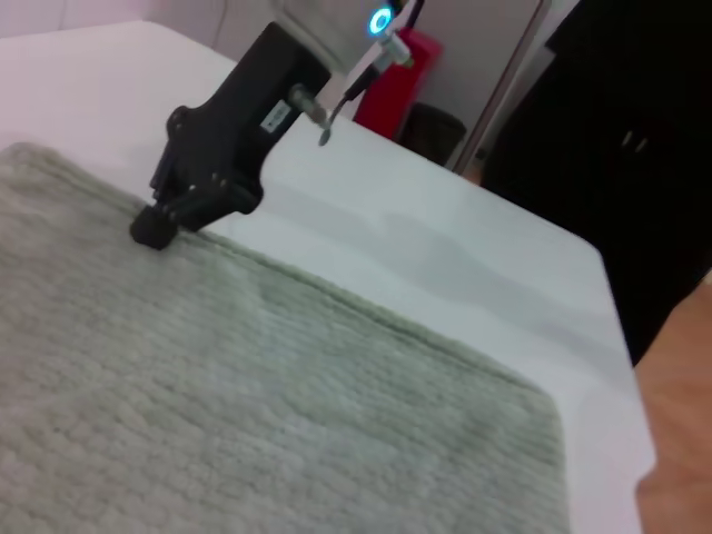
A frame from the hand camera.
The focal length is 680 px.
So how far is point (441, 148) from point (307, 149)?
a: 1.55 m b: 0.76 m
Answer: a
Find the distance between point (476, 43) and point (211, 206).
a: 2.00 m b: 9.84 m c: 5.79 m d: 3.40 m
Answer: a
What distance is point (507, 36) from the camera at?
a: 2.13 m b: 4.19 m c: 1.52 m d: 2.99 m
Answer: a
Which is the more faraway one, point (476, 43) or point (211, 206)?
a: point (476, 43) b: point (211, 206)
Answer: a
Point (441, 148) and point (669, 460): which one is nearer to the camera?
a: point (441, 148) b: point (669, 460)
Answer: b
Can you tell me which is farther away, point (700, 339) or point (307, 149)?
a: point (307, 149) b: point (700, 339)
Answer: b
